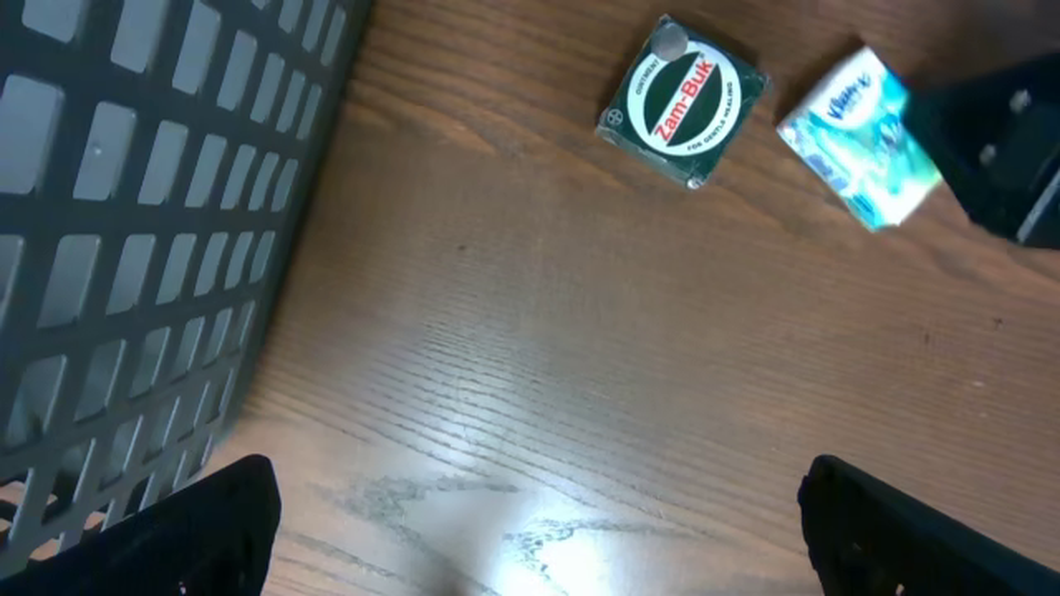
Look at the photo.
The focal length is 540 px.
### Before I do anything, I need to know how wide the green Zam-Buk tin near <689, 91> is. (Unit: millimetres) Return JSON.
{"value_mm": 60}

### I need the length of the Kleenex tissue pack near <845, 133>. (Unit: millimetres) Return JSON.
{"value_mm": 77}

